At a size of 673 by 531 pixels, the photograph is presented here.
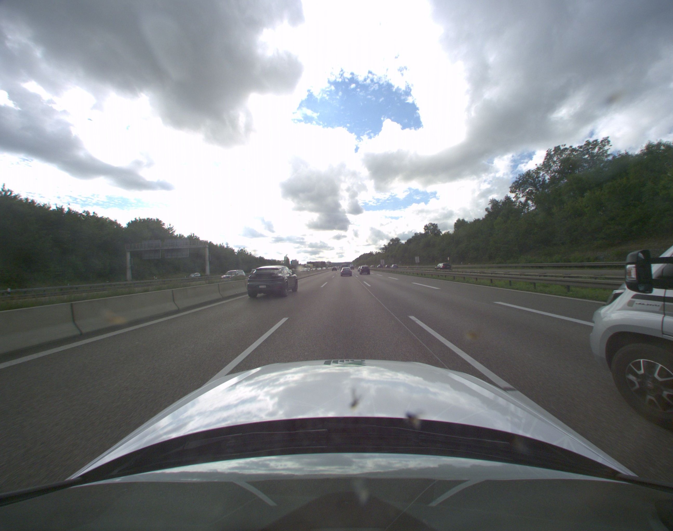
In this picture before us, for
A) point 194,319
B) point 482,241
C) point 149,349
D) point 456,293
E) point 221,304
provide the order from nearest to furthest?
point 149,349
point 194,319
point 221,304
point 456,293
point 482,241

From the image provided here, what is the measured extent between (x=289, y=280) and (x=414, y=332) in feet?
31.9

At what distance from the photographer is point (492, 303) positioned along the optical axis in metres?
8.98

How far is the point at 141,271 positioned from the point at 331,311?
69.6m

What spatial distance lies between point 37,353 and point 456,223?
277ft

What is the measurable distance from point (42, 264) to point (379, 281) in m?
56.0

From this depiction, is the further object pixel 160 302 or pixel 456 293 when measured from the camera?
pixel 456 293

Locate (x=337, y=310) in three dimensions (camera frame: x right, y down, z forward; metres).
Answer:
(-0.13, 1.54, 8.37)

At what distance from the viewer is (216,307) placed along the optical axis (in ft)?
33.3

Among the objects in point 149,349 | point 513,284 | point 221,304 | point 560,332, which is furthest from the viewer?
point 513,284

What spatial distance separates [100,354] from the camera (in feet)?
15.4

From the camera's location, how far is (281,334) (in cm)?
565

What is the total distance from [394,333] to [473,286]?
491 inches

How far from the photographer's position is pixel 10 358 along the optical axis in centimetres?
458

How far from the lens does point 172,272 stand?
2802 inches

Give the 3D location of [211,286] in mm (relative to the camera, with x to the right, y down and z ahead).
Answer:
(-6375, 1108, 12349)

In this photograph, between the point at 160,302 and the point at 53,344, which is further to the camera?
the point at 160,302

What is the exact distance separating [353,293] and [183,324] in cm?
830

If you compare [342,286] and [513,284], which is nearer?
[513,284]

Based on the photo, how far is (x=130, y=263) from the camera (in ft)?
176

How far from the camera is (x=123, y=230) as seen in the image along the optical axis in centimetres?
5974

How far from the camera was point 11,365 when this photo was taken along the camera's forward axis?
13.8 ft

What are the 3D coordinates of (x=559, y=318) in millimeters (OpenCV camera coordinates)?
(5537, 1375, 6383)
